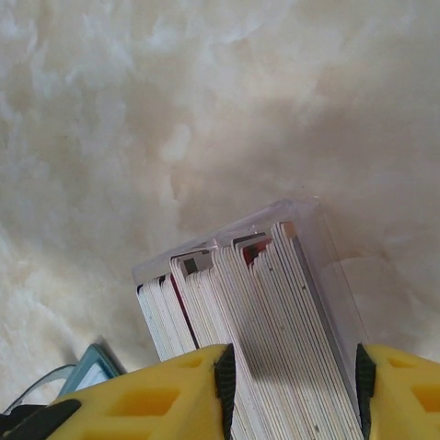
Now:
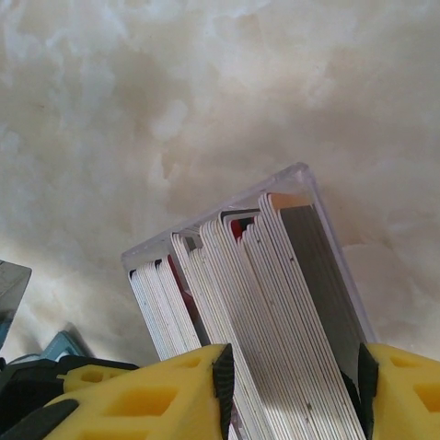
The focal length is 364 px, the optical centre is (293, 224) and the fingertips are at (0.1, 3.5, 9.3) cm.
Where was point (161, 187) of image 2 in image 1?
[172, 207]
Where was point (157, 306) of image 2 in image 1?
[161, 320]
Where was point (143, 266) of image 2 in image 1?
[149, 282]
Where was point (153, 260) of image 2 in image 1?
[158, 277]
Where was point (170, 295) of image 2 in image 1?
[173, 312]
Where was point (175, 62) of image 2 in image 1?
[177, 89]
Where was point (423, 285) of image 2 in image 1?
[423, 297]
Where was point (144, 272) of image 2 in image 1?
[150, 288]
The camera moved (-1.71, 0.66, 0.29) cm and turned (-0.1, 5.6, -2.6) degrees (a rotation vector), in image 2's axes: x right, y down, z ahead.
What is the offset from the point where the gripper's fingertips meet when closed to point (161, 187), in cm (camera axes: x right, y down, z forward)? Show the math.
Match in image 1: (172, 207)
Lens distortion: small
Corrected for the turn = (172, 207) rotated by (0.1, -5.6, 2.6) degrees = (132, 199)
Disparity in x = 132 - 161 = -29 px
Pixels from centre = 132 - 293 = -161 px
Depth = (focal length * move right - pixels from centre * move ahead) / disparity = (364 * (-1.71) - (-161) * 0.29) / (-29) = (-622.44 - (-46.69)) / (-29) = -575.75 / (-29) = 19.9 cm
Right of the camera = (x - centre x) * depth / focal length = (161 - 293) * 19.9 / 364 = -7.2 cm
Down from the camera = (y - centre y) * depth / focal length = (187 - 224) * 19.9 / 364 = -2.0 cm
Offset = (right, down, depth) - fingertips = (-7.2, -2.0, 19.9) - (0.1, 3.5, 9.3) = (-7.3, -5.5, 10.6) cm
If I closed now, would that point be between the fingertips? no
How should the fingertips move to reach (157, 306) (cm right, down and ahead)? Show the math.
Match in image 1: (161, 320)
Lens distortion: small
Corrected for the turn = (161, 320) rotated by (0.1, -5.6, 2.6) degrees = (115, 316)
Disparity in x = 115 - 157 = -42 px
Pixels from centre = 115 - 293 = -178 px
Depth = (focal length * move right - pixels from centre * move ahead) / disparity = (364 * (-1.71) - (-178) * 0.29) / (-42) = (-622.44 - (-51.62)) / (-42) = -570.82 / (-42) = 13.6 cm
Right of the camera = (x - centre x) * depth / focal length = (157 - 293) * 13.6 / 364 = -5.1 cm
Down from the camera = (y - centre y) * depth / focal length = (306 - 224) * 13.6 / 364 = 3.1 cm
Offset = (right, down, depth) - fingertips = (-5.1, 3.1, 13.6) - (0.1, 3.5, 9.3) = (-5.2, -0.4, 4.3) cm
If I closed now, would that point be between the fingertips? no
